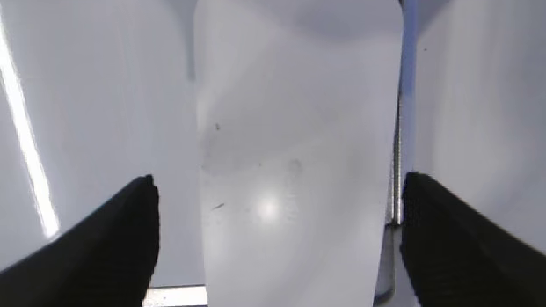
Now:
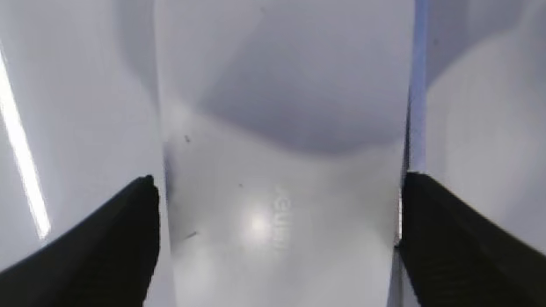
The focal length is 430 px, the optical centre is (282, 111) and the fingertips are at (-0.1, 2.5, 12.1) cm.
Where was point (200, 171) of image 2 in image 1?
[223, 151]
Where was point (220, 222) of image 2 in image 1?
[241, 196]
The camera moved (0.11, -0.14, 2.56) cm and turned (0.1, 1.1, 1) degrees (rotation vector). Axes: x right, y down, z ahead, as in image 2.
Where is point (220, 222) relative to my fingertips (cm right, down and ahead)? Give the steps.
In image 1: (241, 196)
Lens distortion: small
With the camera's turn undone = (241, 196) rotated by (-0.1, -1.1, -1) degrees = (234, 198)
Parallax in y = 198 - 222 = -24 px
Pixels from centre = 198 - 111 = 87 px
Depth = (focal length * move down - pixels from centre * move ahead) / parallax = (430 * (-0.14) - 87 * 2.56) / (-24) = (-60.2 - 222.72) / (-24) = -282.92 / (-24) = 11.8 cm
Right of the camera = (x - centre x) * depth / focal length = (220 - 282) * 11.8 / 430 = -1.7 cm
Down from the camera = (y - centre y) * depth / focal length = (222 - 111) * 11.8 / 430 = 3.0 cm
From the fingertips = (right, down, depth) - fingertips = (-1.7, 3.0, 11.8) - (-0.1, 2.5, 12.1) = (-1.6, 0.5, -0.3) cm
Is that point where the fingertips would close? yes
